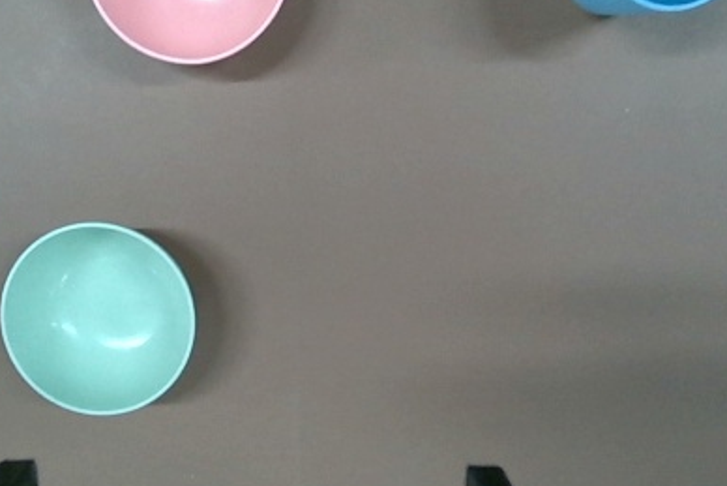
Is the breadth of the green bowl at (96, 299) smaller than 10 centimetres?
no
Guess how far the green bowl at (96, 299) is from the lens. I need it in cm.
It's roughly 53.9 centimetres from the lens.
